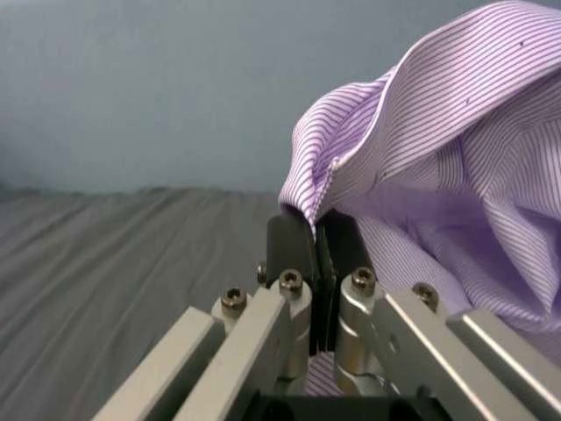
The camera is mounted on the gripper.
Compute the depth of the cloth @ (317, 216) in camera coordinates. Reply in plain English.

4.9 inches from the camera.

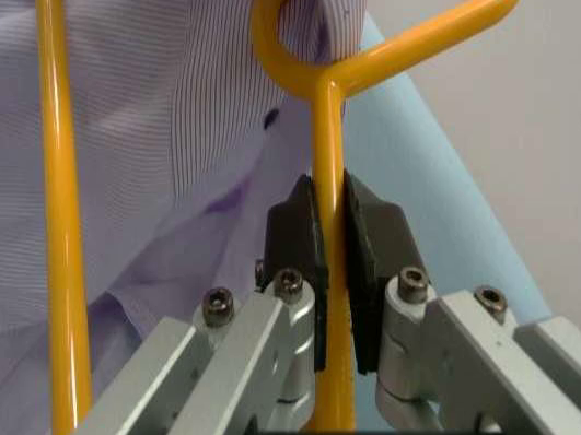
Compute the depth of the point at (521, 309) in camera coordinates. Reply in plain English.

17.5 inches from the camera.

